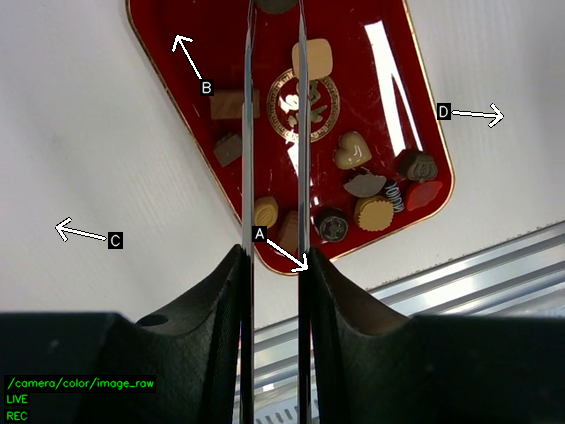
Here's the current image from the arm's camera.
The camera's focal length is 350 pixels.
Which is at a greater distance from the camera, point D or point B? point D
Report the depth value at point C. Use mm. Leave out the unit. 278
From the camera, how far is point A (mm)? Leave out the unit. 120
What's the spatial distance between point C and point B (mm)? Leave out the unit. 178
